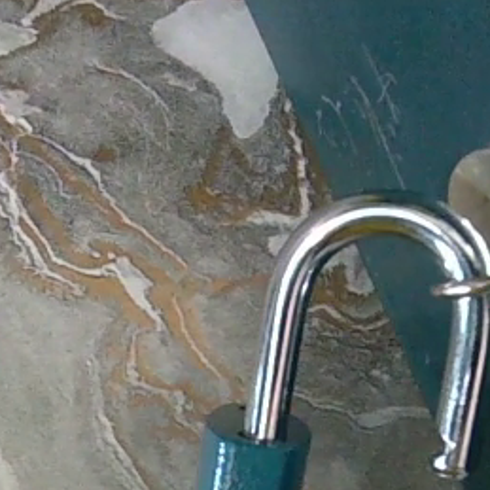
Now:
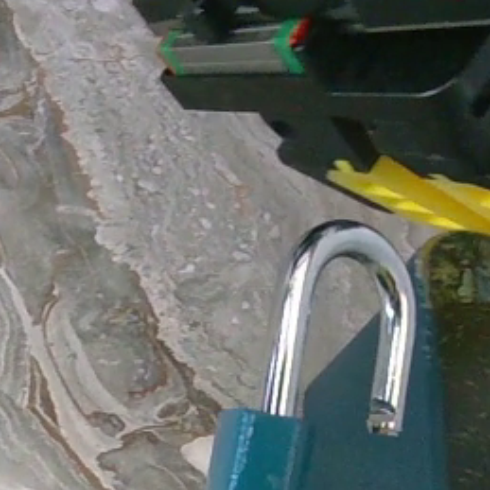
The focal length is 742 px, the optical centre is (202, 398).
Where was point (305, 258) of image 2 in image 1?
moved
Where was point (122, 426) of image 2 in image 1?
[31, 0]
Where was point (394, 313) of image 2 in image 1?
moved
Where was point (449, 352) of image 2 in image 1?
moved
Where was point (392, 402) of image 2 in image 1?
moved
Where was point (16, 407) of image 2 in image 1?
out of view
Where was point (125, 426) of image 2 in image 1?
out of view
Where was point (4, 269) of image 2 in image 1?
out of view
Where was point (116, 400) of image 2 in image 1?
out of view
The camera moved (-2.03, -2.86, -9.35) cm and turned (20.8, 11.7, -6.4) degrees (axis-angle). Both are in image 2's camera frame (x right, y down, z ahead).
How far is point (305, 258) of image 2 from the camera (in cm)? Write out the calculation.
In image 1: it moved, so can't triangulate
Depth: about 9.3 cm
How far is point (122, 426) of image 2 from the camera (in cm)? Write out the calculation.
In image 1: (31, 0)
Lens distortion: small
Corrected for the turn = (31, 0) rotated by (-20.8, -11.7, 6.4) degrees = (-78, 265)
Shift in x = -78 - 122 = -200 px
Pixels from centre = -78 - 202 = -280 px
Depth = (focal length * move right - pixels from centre * move ahead) / shift = (742 * (-2.03) - (-280) * (-9.35)) / (-200) = (-1506.26 - 2618) / (-200) = -4124.26 / (-200) = 20.6 cm
